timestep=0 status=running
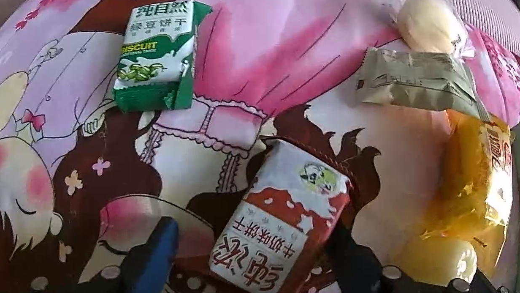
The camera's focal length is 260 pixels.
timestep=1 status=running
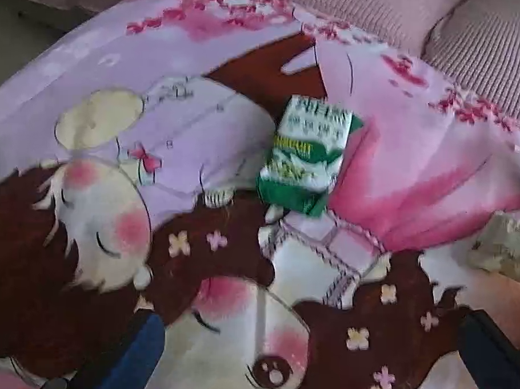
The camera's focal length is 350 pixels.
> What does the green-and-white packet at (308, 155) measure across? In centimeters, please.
Around 4.0cm across.
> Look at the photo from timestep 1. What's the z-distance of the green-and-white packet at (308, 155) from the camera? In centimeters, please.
I'd estimate 19.3cm.
